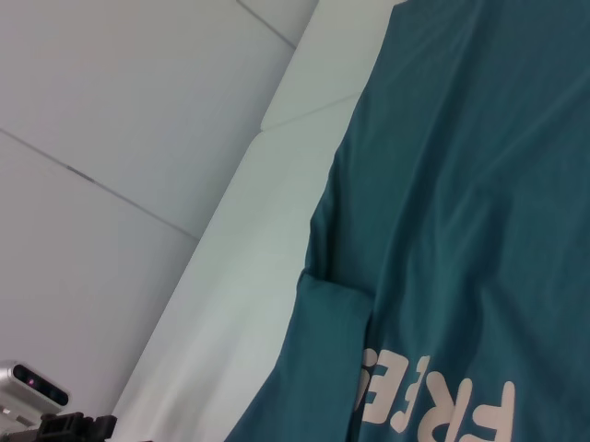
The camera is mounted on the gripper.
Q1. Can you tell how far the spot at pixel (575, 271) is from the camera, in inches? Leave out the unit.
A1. 13.0

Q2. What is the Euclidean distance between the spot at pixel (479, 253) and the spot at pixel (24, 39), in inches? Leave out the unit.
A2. 30.1

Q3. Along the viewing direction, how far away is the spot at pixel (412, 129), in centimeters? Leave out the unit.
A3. 55.0

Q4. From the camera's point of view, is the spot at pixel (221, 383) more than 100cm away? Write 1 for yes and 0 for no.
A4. 0

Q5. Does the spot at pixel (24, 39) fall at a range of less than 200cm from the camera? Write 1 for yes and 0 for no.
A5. 1

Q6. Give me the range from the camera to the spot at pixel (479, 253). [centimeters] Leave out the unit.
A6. 39.0

